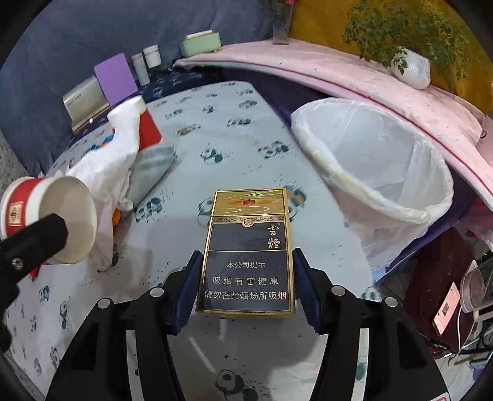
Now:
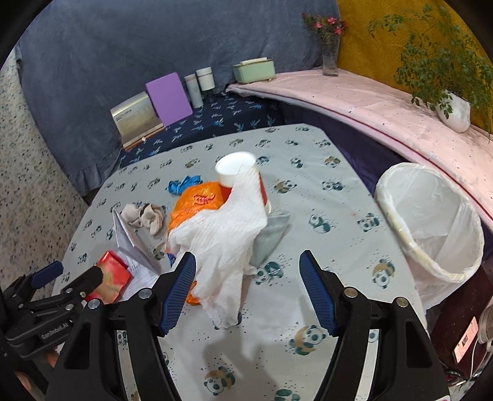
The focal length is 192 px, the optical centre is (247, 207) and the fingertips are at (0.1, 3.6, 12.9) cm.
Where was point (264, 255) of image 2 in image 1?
[146, 191]
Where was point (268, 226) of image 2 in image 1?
[146, 158]
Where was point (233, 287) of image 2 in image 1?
[104, 220]
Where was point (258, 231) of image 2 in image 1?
[128, 159]
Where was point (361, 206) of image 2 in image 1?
[268, 135]
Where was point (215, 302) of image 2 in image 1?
[96, 243]
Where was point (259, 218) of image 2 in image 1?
[130, 147]
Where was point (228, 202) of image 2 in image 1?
[112, 140]
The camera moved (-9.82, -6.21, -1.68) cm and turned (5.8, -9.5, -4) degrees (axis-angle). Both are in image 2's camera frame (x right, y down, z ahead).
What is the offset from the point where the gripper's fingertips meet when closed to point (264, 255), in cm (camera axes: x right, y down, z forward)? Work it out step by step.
Same point in image 1: (146, 191)
Lens distortion: too large to triangulate
Depth ≈ 22.1 cm
Right of the camera ≈ 2.0 cm
Down from the camera ≈ 5.7 cm
Offset = (right, down, depth) − fingertips = (2.0, 5.7, 22.1) − (0.1, 3.6, 12.9) = (1.9, 2.1, 9.2) cm
Is that point where the fingertips would close? no
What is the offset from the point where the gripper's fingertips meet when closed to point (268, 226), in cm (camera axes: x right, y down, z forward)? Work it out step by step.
Same point in image 1: (146, 158)
Lens distortion: too large to triangulate
Depth ≈ 22.0 cm
Right of the camera = (x − centre x) × depth / focal length = (268 − 247) × 22.0 / 192 = 2.4 cm
Down from the camera = (y − centre y) × depth / focal length = (226 − 207) × 22.0 / 192 = 2.2 cm
Offset = (right, down, depth) − fingertips = (2.4, 2.2, 22.0) − (0.1, 3.6, 12.9) = (2.3, -1.4, 9.1) cm
Is that point where the fingertips would close? no
